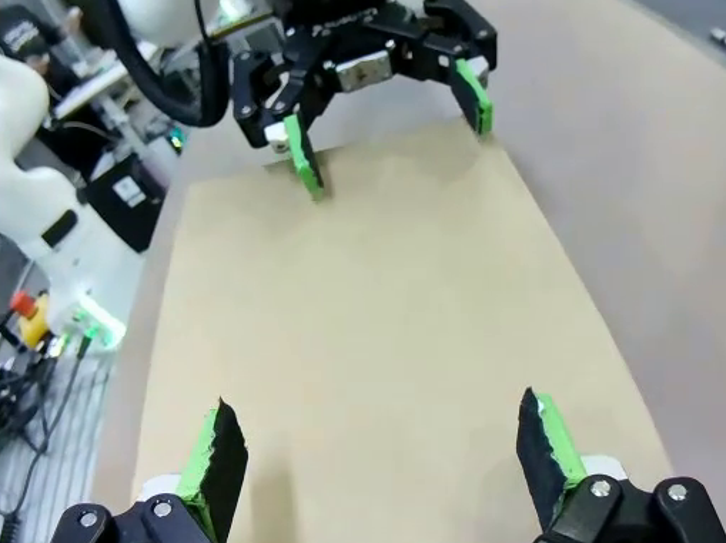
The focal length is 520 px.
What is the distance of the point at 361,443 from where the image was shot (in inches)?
6.75

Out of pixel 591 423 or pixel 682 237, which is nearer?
pixel 591 423

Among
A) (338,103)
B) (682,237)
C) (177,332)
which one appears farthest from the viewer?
(338,103)

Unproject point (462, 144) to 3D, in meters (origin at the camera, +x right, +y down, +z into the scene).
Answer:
(0.054, -0.068, 0.272)

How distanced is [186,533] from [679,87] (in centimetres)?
45.8

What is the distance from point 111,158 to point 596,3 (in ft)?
6.687

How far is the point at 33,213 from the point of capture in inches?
20.42

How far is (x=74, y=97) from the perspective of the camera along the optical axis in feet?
5.804

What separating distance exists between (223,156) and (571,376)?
537 millimetres

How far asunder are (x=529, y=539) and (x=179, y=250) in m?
0.220

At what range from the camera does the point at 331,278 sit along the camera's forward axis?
22.9 cm

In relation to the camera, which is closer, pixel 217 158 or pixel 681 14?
pixel 217 158

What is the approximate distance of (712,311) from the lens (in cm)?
23.9

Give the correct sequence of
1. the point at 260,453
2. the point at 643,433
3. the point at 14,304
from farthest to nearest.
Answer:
the point at 14,304 → the point at 260,453 → the point at 643,433

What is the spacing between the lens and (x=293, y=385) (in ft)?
0.641

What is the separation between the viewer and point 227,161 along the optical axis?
59.5 cm

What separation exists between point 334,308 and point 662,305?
18.3 centimetres

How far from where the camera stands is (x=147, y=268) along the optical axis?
50.8cm

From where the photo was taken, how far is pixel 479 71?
0.852 feet

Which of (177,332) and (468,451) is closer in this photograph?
(468,451)

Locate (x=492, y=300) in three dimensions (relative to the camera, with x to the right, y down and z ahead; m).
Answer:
(0.051, 0.011, 0.199)

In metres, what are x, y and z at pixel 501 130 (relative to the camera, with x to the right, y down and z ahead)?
(0.118, -0.120, 0.423)

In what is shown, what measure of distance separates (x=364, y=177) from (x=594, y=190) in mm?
171
